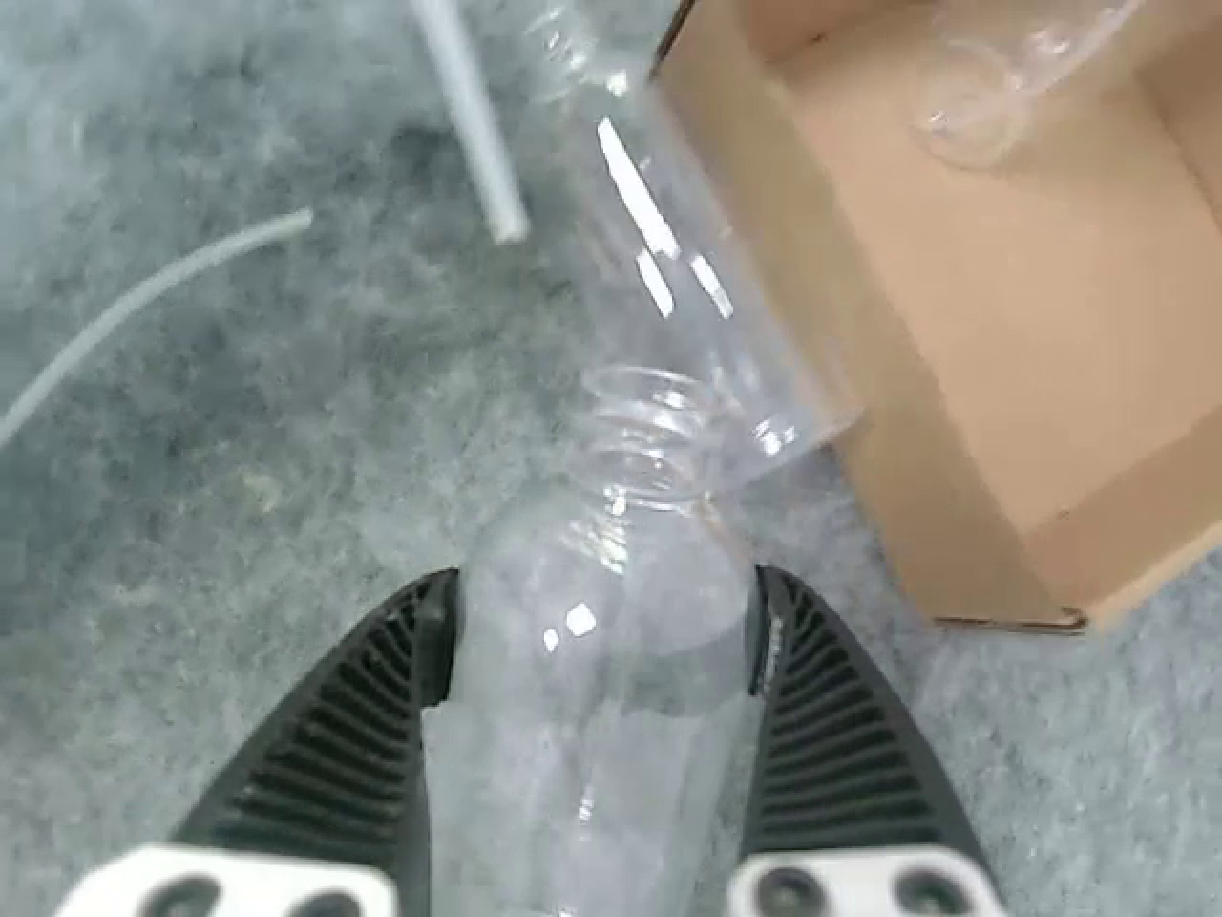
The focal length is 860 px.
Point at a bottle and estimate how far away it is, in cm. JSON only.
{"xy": [583, 736], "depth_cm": 13.2}
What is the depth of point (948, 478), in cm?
18.1
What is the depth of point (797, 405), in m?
0.21
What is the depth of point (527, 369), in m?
0.20
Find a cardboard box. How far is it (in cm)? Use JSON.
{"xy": [1020, 316], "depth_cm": 24.2}
